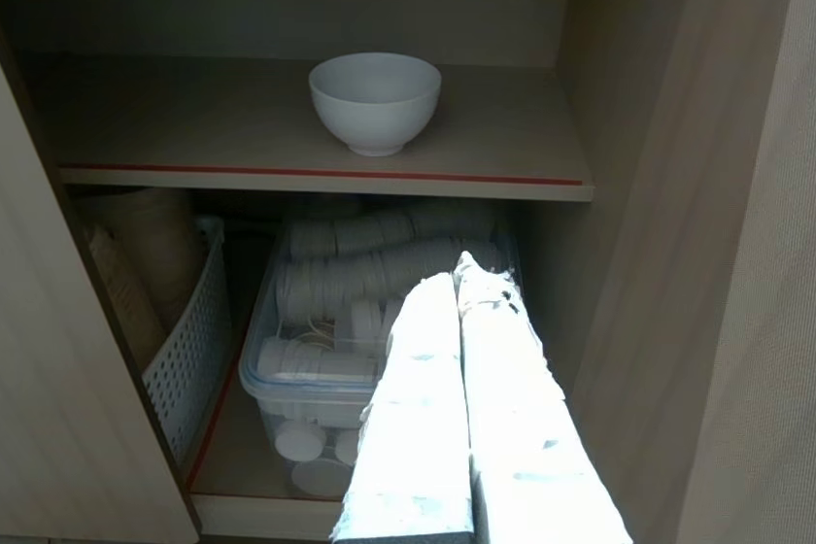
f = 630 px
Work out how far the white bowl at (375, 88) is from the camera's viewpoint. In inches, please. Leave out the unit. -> 23.6
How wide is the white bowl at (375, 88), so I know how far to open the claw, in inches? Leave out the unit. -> 4.0
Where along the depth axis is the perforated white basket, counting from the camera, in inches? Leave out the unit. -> 30.2
